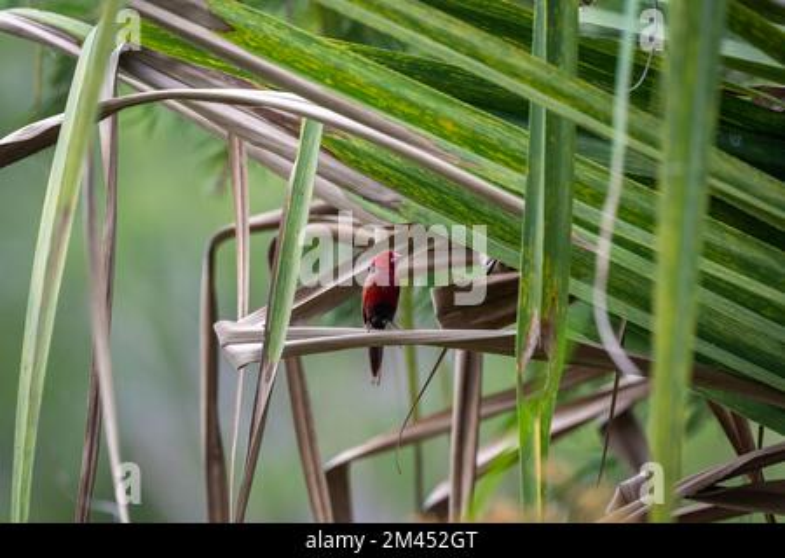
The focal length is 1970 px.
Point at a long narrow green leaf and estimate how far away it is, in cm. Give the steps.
Location: (283, 290)
Opposite edges: (241, 520), (314, 122)
Size in pixels = sqrt((314 - 241)^2 + (520 - 122)^2) = 405 px
Physical size: about 38.7 cm
Distance from the camera = focal length * physical size / size in pixels = 1970 * 38.7 / 405 = 188.2 cm
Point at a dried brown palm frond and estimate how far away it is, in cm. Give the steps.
Location: (107, 292)
Opposite edges: (86, 522), (114, 51)
Size in pixels = sqrt((114 - 86)^2 + (522 - 51)^2) = 472 px
Physical size: about 45.4 cm
Distance from the camera = focal length * physical size / size in pixels = 1970 * 45.4 / 472 = 189.5 cm
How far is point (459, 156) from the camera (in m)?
1.964
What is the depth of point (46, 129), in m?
2.075
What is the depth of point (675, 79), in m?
1.248
